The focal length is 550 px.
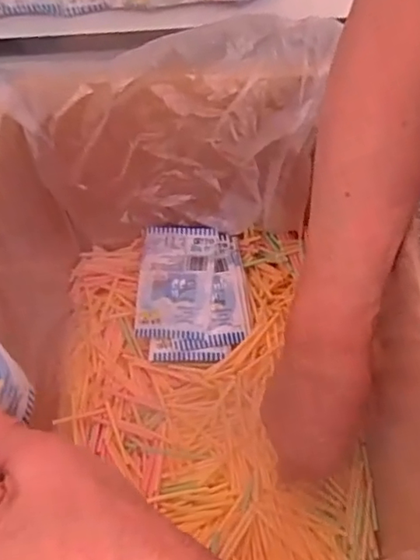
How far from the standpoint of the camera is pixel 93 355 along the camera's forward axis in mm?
508

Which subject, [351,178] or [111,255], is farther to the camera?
[111,255]

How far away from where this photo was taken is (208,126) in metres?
0.41

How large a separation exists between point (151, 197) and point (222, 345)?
142mm

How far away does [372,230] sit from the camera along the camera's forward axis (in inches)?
12.50

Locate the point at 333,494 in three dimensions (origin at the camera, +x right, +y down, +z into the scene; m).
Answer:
(0.094, 0.163, 0.404)

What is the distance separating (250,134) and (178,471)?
10.62 inches

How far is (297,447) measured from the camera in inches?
13.90

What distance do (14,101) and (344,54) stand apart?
0.23 meters

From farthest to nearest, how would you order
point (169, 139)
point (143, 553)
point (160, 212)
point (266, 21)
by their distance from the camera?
point (160, 212) → point (169, 139) → point (266, 21) → point (143, 553)

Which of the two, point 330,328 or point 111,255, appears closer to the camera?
point 330,328

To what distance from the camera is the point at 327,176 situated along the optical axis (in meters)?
0.32

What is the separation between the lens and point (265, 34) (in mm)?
387

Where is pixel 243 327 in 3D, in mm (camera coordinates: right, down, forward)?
(30, 43, 489)

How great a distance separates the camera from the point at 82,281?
53.8 centimetres

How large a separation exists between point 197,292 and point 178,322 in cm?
3.3

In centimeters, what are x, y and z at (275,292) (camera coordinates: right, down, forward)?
(6.1, 1.2, 50.9)

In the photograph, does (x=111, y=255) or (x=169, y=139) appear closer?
(x=169, y=139)

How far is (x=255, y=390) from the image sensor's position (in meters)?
0.47

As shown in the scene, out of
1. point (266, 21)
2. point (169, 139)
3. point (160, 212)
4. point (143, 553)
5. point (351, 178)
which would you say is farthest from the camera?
point (160, 212)

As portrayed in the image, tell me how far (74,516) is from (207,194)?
0.34 meters

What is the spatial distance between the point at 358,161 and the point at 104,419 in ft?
0.99

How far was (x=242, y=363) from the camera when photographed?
1.557ft
